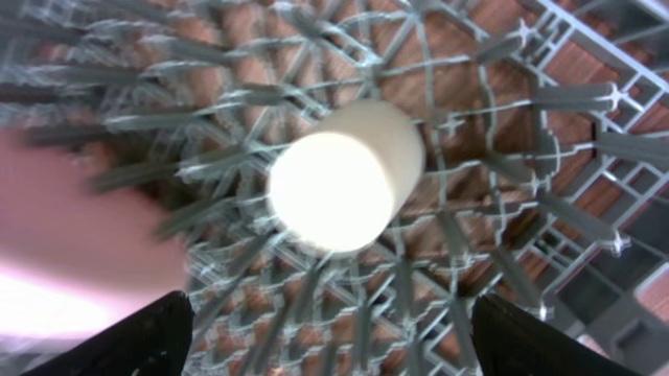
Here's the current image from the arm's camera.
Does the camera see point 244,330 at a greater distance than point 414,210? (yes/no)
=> Yes.
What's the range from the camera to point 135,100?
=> 26.9 centimetres.
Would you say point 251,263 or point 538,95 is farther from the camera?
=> Point 251,263.
